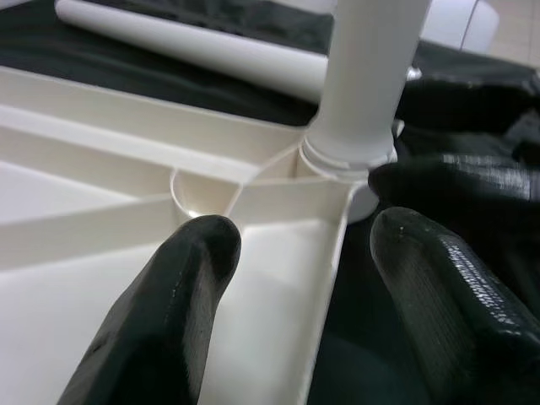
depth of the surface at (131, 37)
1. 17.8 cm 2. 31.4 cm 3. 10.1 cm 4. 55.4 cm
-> 2
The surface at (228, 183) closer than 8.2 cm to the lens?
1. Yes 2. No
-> 2
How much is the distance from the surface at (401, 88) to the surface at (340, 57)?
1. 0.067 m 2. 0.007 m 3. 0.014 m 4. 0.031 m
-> 4
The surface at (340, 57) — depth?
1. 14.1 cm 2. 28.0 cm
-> 1
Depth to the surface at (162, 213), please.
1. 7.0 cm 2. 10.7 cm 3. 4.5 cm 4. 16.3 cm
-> 4
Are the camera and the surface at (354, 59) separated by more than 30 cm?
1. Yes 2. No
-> 2
